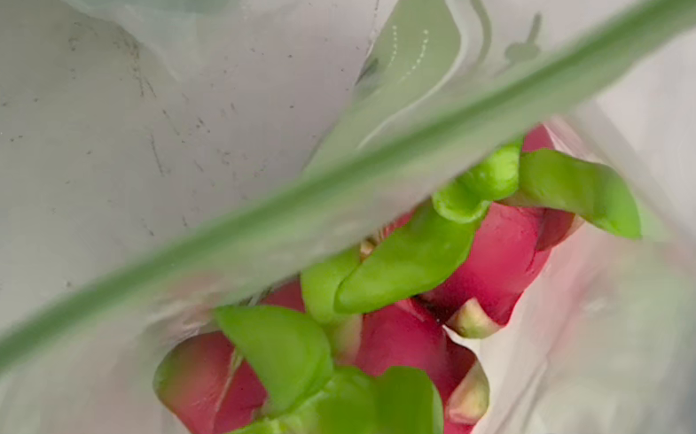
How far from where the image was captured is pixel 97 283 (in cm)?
28.7

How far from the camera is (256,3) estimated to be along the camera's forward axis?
12.66 inches

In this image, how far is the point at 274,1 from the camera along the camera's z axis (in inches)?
12.80

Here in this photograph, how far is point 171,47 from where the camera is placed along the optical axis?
0.31 meters

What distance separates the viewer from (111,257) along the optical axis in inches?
11.60
